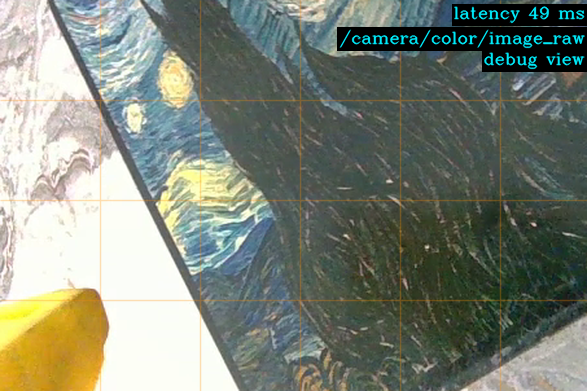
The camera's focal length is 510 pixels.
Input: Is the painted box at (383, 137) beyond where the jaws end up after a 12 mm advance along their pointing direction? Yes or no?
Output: Yes.
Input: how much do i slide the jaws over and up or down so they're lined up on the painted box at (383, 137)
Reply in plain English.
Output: You point straight at the painted box at (383, 137) after moving 6 mm to the right and 24 mm up.
